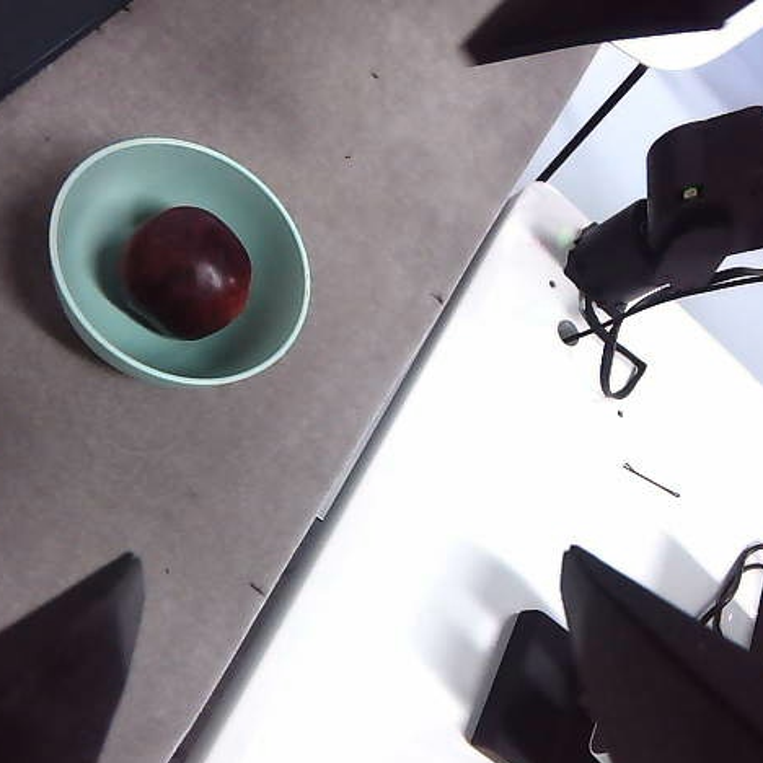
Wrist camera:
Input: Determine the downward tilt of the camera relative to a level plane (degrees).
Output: 54 degrees
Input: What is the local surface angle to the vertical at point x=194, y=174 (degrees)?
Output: 15 degrees
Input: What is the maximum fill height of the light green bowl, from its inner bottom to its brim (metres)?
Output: 0.050 m
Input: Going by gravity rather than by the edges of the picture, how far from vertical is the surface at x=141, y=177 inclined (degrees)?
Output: 22 degrees
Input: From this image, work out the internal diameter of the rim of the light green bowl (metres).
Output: 0.112 m
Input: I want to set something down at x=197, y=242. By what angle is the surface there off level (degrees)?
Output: 7 degrees
